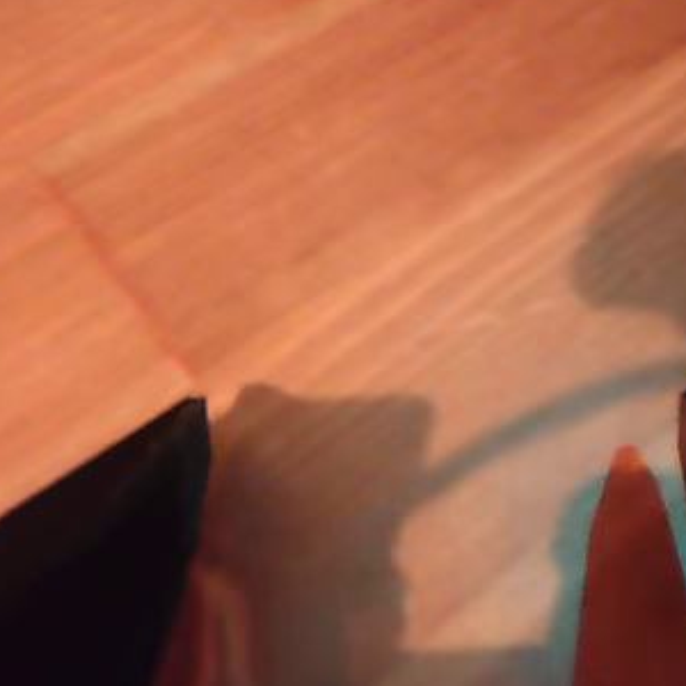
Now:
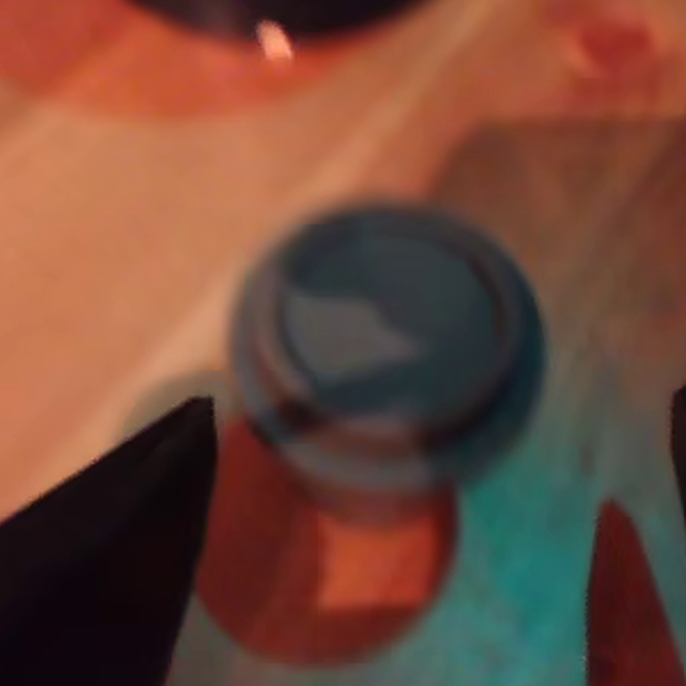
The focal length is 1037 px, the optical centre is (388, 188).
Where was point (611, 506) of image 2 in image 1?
out of view
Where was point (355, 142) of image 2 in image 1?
out of view
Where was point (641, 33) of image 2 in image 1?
out of view
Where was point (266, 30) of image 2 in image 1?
out of view
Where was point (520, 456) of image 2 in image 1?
out of view
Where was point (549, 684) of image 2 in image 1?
out of view
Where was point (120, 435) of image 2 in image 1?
out of view
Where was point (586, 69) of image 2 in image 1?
out of view
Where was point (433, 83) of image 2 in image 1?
out of view
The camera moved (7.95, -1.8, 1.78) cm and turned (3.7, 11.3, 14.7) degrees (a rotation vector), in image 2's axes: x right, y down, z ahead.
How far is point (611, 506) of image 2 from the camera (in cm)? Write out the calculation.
In image 1: out of view, so can't triangulate
Depth by eye ≈ 14.8 cm
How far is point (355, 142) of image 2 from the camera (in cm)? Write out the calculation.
In image 1: out of view, so can't triangulate
Depth by eye ≈ 18.2 cm
